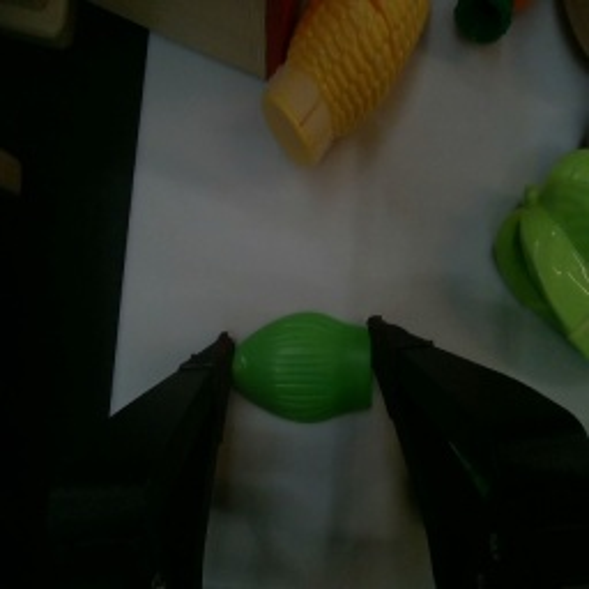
how about point (399, 461), is it farther than 7 centimeters from the camera
A) Yes
B) No
A

From the camera, how far is the green corn husk near (307, 369)?
A) 5 centimeters
B) 22 centimeters
C) 8 centimeters
D) 13 centimeters
D

Next, the distance between point (399, 461) and the green corn husk near (307, 369).
A) 8 centimeters
B) 5 centimeters
B

